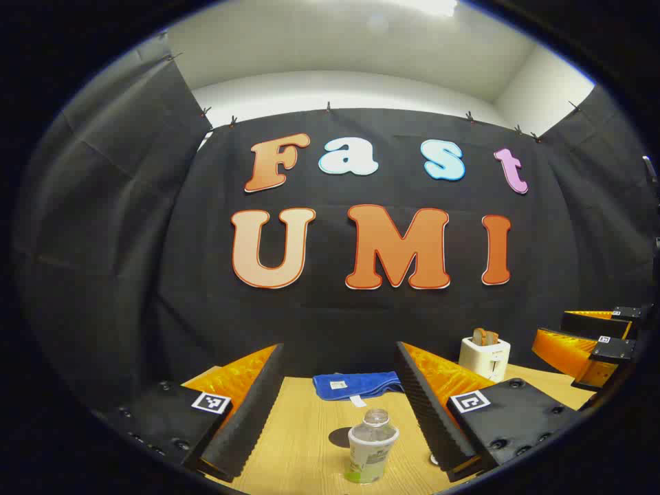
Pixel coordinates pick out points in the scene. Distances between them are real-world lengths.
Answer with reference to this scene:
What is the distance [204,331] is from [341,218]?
2.043 ft

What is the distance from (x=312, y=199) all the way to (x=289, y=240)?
0.578 ft

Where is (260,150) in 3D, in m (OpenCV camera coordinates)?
(-0.312, -0.489, 0.853)

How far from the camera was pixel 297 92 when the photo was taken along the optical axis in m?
1.054

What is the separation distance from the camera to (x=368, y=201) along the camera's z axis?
2.263ft

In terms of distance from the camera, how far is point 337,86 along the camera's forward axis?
1052 millimetres

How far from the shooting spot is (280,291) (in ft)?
2.018

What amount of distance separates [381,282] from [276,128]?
920 mm

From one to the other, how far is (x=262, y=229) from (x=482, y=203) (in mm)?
786

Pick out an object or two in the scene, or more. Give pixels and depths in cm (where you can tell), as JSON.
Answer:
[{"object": "wooden table", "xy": [305, 440]}, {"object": "water bottle", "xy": [371, 445]}, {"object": "white toaster", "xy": [485, 358], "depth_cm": 40.1}, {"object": "folded blue towel", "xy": [357, 383], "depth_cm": 50.4}]

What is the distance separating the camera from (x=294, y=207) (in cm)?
70.5

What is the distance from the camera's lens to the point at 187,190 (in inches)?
29.21

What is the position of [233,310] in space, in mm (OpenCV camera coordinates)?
(-302, 220, 612)

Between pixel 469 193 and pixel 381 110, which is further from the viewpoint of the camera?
pixel 381 110

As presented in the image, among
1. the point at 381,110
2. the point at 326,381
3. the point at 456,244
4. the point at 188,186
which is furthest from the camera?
the point at 381,110

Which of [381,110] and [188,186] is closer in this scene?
[188,186]

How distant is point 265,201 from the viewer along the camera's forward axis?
0.729 m

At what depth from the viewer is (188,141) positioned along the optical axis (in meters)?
0.792
